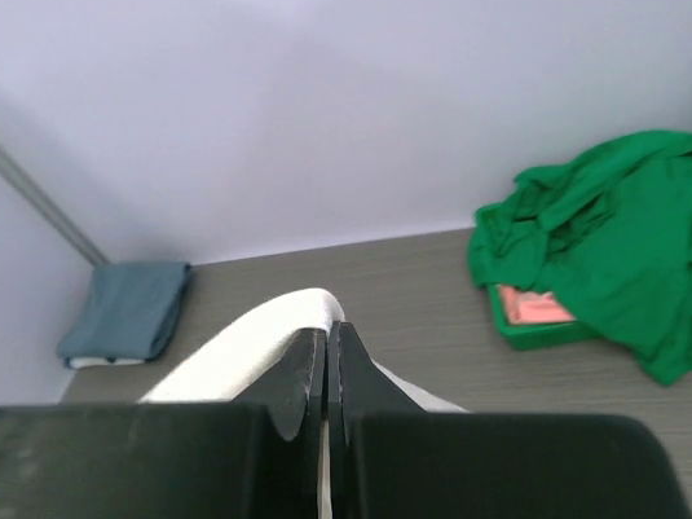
**How far back from the lens is the green tray located at (529, 337)?**
63.2 centimeters from the camera.

**From the camera's point of view, which is nearer: point (691, 366) or point (477, 419)?**
point (477, 419)

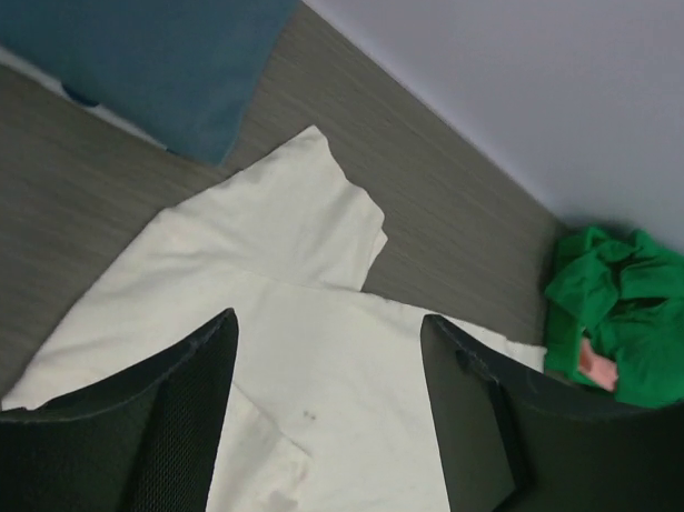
**How far back from the lens is the cream shirt located at (319, 371)?**
46.9 centimeters from the camera.

**From the camera's point of view, which is nearer: point (506, 80) or point (180, 23)?**
point (180, 23)

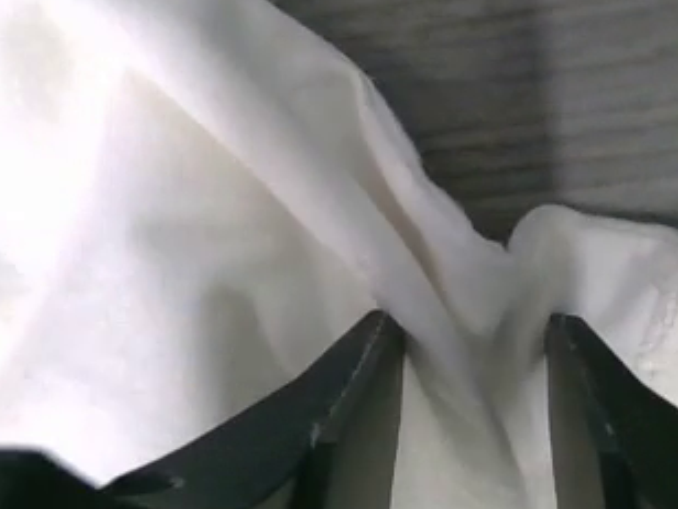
**How far back from the lens is point (122, 109)?**
14.2 centimeters from the camera.

